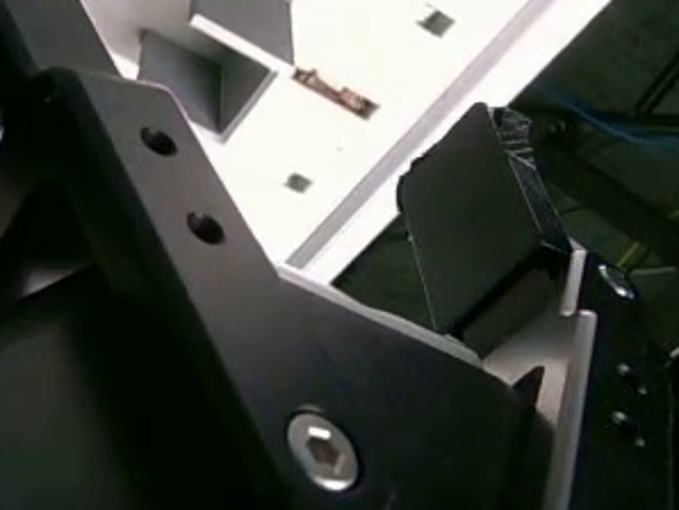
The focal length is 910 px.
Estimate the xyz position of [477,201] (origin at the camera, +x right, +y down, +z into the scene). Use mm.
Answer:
(22, -9, 148)

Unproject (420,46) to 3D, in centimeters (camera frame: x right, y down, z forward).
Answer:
(2.7, -7.1, 31.1)

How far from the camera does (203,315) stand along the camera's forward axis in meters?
0.07

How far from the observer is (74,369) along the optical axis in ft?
0.24

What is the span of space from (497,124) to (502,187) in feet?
0.05

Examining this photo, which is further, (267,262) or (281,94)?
(281,94)

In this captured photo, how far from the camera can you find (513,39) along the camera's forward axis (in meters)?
0.31

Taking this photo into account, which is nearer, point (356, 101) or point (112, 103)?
point (112, 103)

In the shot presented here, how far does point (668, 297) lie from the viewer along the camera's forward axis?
147.5cm

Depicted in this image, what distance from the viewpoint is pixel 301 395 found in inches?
2.92

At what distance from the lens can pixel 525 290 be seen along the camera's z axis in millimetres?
131

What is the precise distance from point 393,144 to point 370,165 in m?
0.01

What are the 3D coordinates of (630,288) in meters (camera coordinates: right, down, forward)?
(0.039, 0.004, 0.128)

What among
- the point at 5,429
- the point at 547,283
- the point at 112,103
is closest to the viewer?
the point at 5,429

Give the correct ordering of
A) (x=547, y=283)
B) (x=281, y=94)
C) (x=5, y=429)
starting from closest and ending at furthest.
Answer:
(x=5, y=429), (x=547, y=283), (x=281, y=94)

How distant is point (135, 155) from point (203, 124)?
0.20 metres

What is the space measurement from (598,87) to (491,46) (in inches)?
37.57

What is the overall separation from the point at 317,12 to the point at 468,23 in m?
0.05

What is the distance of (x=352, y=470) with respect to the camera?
7.2cm

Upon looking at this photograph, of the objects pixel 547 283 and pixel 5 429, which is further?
pixel 547 283

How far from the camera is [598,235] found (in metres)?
1.38

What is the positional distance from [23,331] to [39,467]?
0.01 m

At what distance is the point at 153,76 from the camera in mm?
282
